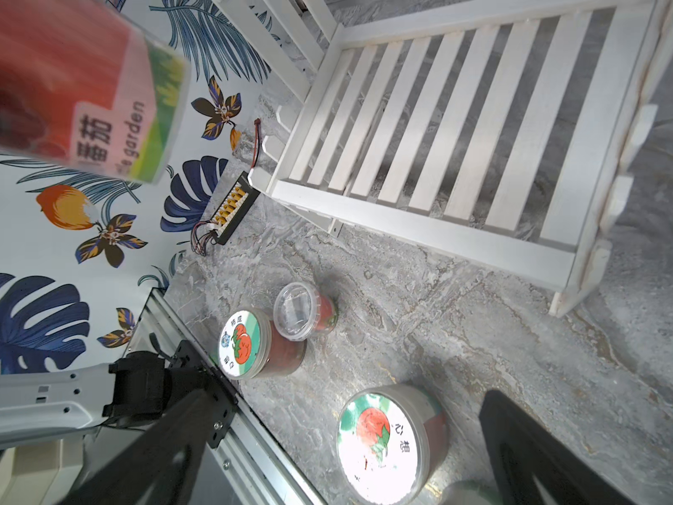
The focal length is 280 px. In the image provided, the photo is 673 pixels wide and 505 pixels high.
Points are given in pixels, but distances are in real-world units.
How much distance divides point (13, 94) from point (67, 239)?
0.62 metres

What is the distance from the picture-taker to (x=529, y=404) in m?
0.26

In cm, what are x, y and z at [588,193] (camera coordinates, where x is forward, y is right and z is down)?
(16.1, 15.1, -3.3)

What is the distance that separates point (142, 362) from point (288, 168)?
0.34 meters

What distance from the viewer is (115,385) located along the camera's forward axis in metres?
0.39

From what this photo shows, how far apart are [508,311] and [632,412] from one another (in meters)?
0.11

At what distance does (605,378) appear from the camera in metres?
0.23

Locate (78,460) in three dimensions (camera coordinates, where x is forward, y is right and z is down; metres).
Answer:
(0.629, -0.544, 0.410)

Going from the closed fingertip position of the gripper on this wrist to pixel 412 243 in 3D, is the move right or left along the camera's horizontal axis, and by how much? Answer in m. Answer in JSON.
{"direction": "right", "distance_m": 0.054}

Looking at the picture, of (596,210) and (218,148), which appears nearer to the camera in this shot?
(596,210)

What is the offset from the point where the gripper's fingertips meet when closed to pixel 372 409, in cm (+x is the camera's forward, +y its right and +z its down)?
(15.7, 2.7, 8.1)

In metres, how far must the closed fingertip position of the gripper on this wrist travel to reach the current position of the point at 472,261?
0.13

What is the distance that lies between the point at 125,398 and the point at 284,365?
0.22m

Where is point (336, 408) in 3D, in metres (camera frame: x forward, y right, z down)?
(0.361, 0.001, 0.184)

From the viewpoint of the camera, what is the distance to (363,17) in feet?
1.81

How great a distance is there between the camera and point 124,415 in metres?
0.39

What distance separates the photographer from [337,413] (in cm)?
35.9

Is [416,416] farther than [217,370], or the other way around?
[217,370]

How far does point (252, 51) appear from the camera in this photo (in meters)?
0.69

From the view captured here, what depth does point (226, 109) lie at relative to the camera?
0.69 meters

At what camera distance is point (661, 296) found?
0.23 m

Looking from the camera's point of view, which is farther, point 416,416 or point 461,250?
point 416,416

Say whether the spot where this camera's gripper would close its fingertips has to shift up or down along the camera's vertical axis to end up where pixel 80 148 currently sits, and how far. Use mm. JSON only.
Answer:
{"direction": "up", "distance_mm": 83}

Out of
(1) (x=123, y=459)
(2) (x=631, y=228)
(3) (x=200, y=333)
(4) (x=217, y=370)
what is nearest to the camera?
(1) (x=123, y=459)

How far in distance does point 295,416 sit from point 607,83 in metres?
0.44

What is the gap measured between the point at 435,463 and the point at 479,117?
0.909 ft

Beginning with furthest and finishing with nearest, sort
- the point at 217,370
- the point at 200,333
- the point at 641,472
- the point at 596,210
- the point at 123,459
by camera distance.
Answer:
the point at 200,333, the point at 217,370, the point at 641,472, the point at 596,210, the point at 123,459
